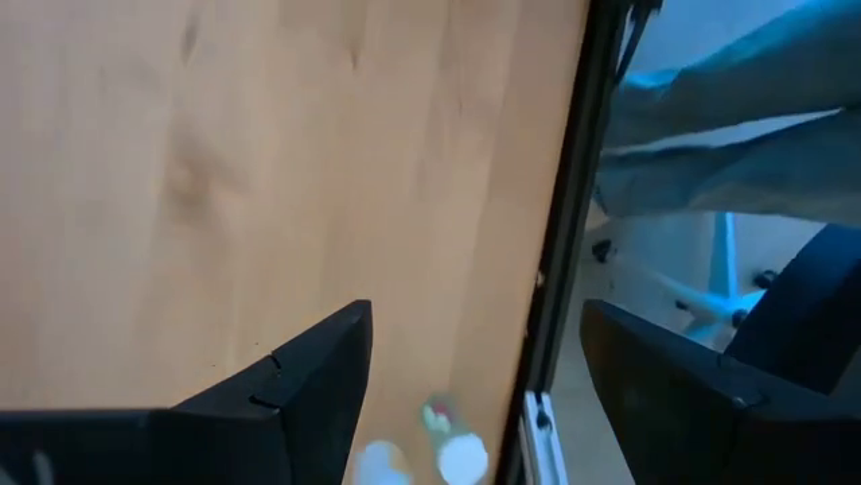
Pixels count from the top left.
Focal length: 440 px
In which lateral direction, left or right, does the dark frame rail near x=565, y=270 sit relative to the gripper?
Answer:
right
How far must you still advance to be level with the dark frame rail near x=565, y=270?
Answer:
About 18.9 centimetres, forward only.
